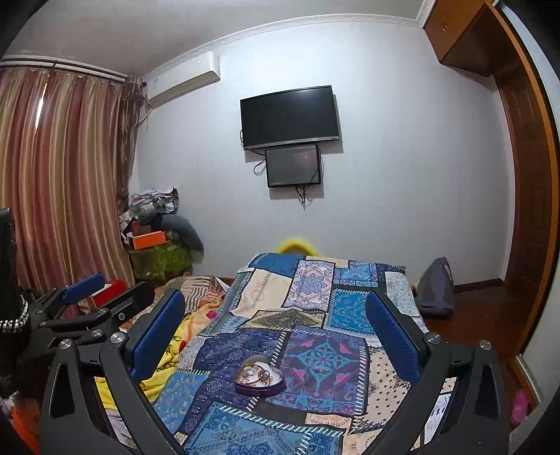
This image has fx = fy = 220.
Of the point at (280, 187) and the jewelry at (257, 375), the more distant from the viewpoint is the point at (280, 187).
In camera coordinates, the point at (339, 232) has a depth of 1.6 m.
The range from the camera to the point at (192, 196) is 1.9 m.
